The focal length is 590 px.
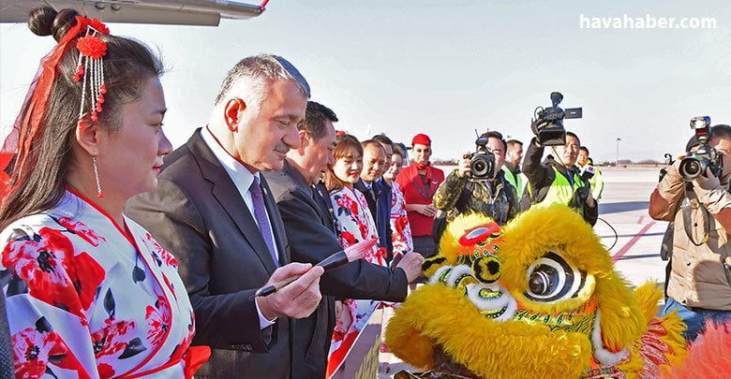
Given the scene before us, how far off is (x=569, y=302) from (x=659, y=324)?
58 cm

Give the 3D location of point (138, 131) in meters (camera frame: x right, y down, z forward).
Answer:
(-0.46, -0.12, 1.19)

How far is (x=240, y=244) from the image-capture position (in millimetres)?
1748

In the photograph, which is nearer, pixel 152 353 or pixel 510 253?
pixel 152 353

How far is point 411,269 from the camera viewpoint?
7.50 feet

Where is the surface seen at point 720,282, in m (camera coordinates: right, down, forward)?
(1.93, 0.50, 3.20)

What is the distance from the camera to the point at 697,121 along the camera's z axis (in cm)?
328

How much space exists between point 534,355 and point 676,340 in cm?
78

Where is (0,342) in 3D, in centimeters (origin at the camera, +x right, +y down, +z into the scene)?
(-45, 19, 73)

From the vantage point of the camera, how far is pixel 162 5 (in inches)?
312

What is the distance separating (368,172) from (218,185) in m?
2.82

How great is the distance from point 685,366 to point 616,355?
0.93 meters

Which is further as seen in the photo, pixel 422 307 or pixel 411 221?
pixel 411 221

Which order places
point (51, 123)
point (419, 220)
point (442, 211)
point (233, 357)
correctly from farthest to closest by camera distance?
point (419, 220) → point (442, 211) → point (233, 357) → point (51, 123)

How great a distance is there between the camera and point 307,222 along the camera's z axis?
228cm

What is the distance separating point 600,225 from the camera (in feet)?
39.9

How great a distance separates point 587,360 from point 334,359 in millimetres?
1444

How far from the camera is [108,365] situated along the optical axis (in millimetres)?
1053

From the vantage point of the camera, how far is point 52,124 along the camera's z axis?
110cm

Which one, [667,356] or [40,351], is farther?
[667,356]

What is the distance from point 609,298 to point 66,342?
5.19ft

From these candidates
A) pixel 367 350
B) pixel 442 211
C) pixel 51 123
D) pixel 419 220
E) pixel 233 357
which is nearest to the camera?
pixel 51 123

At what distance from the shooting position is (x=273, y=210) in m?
2.03
